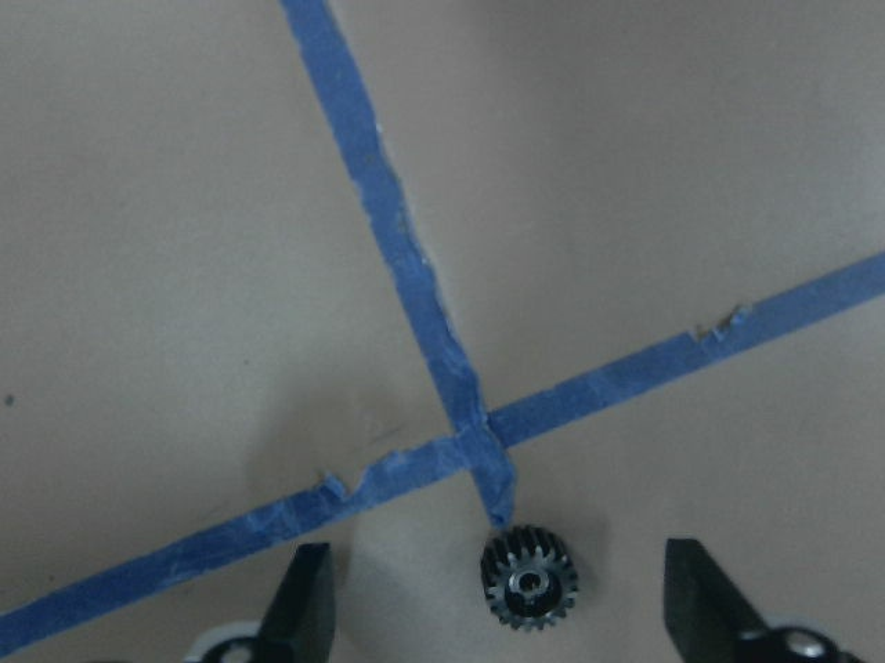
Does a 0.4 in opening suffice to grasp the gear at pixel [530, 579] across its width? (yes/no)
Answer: No
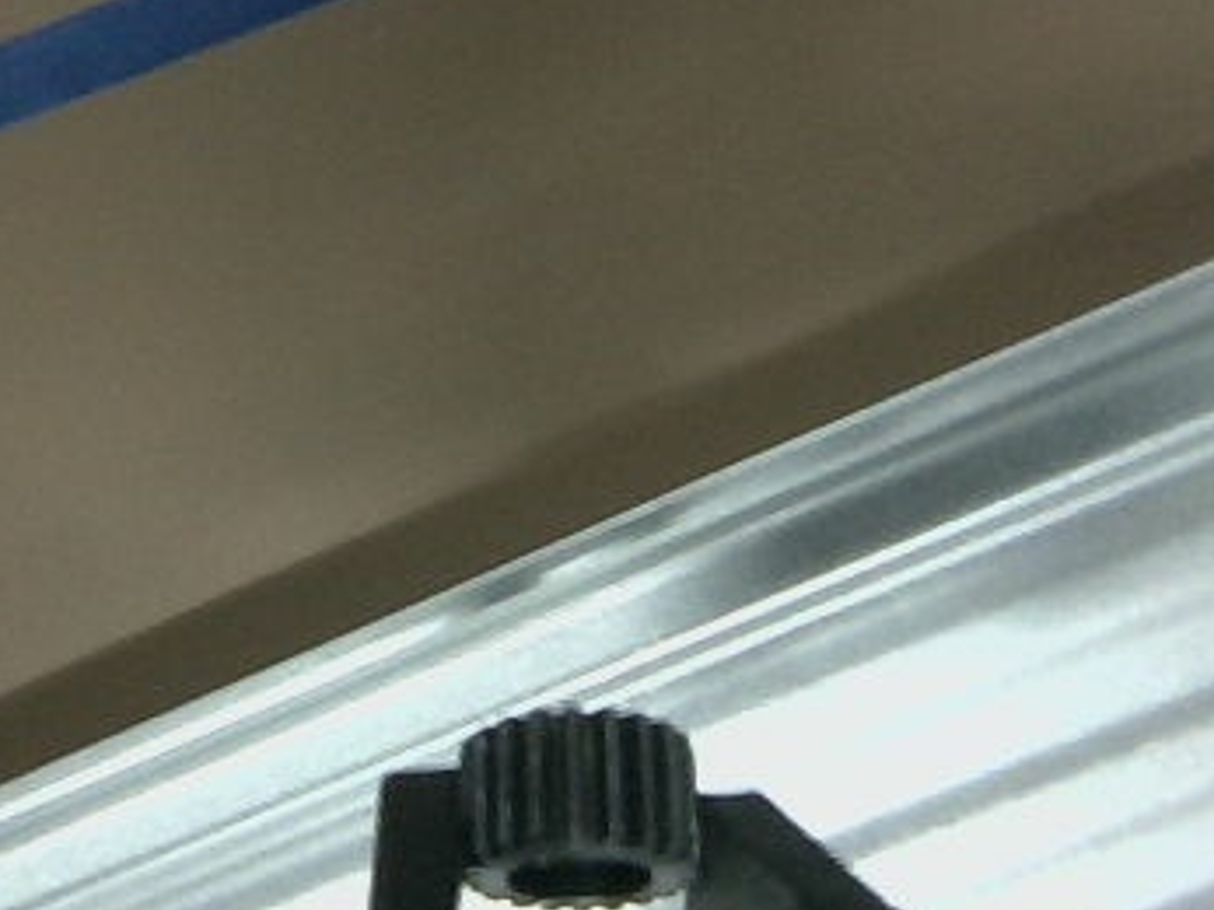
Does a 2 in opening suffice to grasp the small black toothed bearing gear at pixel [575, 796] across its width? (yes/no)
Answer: Yes
